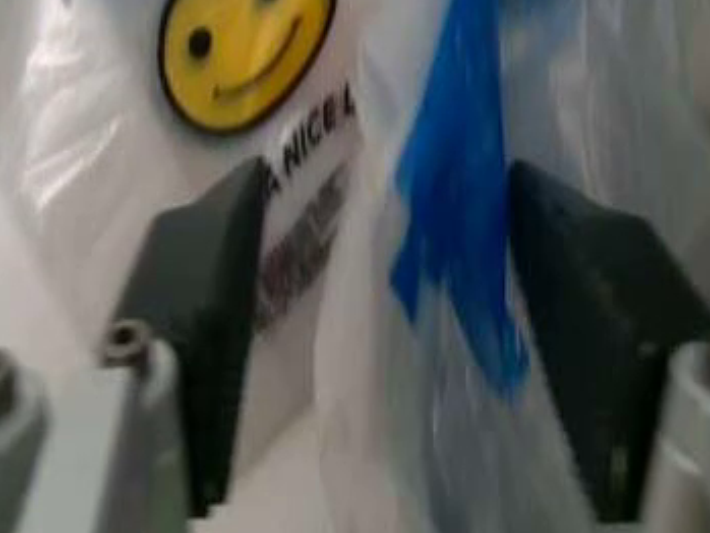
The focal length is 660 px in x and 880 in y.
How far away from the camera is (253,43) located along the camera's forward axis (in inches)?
16.30

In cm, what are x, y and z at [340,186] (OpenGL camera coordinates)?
(-1.0, 4.3, -46.1)

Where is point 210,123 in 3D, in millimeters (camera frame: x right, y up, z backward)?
(-90, 67, -404)

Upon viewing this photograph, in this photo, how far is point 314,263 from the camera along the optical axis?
1.485ft

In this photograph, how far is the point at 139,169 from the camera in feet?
1.267

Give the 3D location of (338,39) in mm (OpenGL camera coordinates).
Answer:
(-11, 114, -436)

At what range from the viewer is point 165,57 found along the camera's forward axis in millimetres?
387

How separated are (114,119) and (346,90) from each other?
0.512ft

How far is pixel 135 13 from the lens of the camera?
0.375 metres

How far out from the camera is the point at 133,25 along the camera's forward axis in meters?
0.374

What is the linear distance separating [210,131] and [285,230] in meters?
0.071

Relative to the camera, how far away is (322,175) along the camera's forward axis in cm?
45.2

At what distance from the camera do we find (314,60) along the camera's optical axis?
43.3cm

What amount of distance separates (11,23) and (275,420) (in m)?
0.251

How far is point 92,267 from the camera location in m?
0.387
